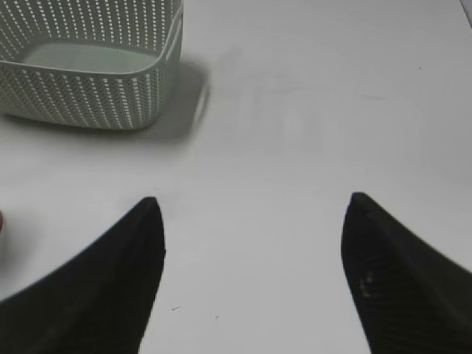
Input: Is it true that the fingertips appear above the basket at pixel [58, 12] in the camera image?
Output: No.
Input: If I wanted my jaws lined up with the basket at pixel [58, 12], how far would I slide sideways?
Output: 21.6 centimetres left to line up with the basket at pixel [58, 12].
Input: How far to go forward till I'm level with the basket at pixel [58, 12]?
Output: Estimated 38.0 centimetres.
